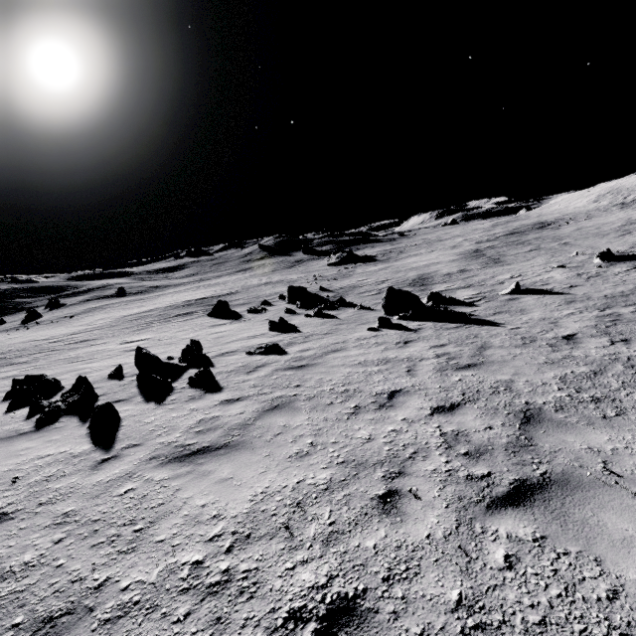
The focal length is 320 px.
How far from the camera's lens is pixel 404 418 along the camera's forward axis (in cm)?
504

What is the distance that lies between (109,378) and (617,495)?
38.0ft

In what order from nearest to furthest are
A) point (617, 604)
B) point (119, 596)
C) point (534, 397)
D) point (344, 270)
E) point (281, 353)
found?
point (617, 604) → point (119, 596) → point (534, 397) → point (281, 353) → point (344, 270)

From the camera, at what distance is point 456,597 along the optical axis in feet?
7.55

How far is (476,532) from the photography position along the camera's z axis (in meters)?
2.85

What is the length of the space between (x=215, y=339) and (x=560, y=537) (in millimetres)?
13834

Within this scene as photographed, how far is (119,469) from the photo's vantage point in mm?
4438

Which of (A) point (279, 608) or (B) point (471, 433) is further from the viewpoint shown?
(B) point (471, 433)

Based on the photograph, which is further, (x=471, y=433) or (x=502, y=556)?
(x=471, y=433)

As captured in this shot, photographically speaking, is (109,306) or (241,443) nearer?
(241,443)

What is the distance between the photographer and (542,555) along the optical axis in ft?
8.46

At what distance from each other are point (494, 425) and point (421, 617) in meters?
3.06

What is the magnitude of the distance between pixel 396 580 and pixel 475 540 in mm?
832

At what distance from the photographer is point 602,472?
3.48 meters

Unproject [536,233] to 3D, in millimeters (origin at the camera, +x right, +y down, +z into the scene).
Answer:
(30160, -11748, 43969)

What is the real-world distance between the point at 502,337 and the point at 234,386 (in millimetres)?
7596

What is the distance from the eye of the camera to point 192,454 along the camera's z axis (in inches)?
183

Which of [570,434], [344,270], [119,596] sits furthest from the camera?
[344,270]

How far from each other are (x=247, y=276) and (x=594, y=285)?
52.2 metres

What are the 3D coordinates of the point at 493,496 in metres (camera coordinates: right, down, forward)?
(1.80, 1.83, 3.27)

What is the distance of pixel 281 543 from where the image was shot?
2914mm

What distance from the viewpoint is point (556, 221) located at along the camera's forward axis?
55094 mm

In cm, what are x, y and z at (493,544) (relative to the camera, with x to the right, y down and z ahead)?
(150, 193, 271)
